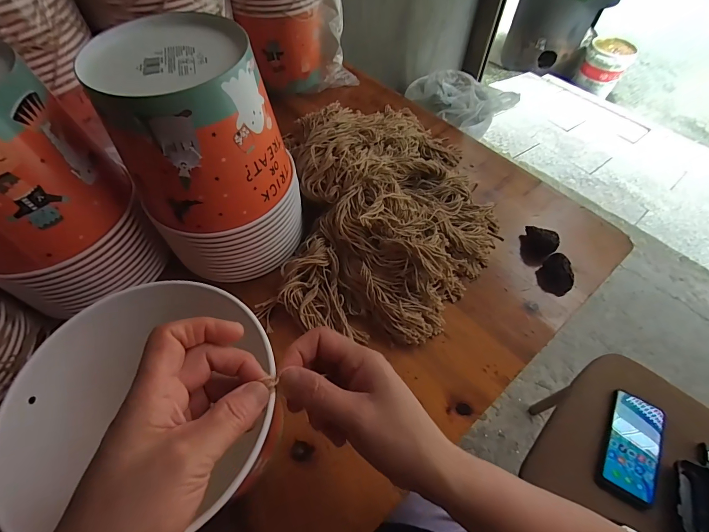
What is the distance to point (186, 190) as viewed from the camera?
299 mm

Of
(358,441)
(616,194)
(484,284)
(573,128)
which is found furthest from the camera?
(573,128)

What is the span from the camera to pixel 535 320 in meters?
0.392

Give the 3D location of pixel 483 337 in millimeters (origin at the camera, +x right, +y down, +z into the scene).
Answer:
(139, 78, 378)

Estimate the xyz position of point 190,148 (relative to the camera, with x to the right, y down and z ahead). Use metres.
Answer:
(-0.127, -0.092, 0.272)

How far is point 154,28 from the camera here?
0.302 m

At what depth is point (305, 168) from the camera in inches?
17.47

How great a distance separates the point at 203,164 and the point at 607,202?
1808mm

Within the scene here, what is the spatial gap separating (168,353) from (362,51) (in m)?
1.088

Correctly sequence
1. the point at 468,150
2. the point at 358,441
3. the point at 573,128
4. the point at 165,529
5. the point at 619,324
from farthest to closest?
the point at 573,128
the point at 619,324
the point at 468,150
the point at 358,441
the point at 165,529

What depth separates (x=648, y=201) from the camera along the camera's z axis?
159.5cm

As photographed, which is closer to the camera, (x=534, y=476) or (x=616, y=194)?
(x=534, y=476)

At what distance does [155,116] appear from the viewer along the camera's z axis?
251 mm

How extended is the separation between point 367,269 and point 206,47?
24.8 centimetres

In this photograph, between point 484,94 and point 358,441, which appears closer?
point 358,441

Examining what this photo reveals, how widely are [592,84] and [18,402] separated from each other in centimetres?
294.1

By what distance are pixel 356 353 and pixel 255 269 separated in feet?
0.719

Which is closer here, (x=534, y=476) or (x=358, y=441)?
(x=358, y=441)

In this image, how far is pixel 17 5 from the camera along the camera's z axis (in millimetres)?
325

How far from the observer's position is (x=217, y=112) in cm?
26.6

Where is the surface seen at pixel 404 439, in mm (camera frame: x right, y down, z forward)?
(30, 102, 205)

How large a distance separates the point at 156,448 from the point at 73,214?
0.251 m

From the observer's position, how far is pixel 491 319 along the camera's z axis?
0.393 m
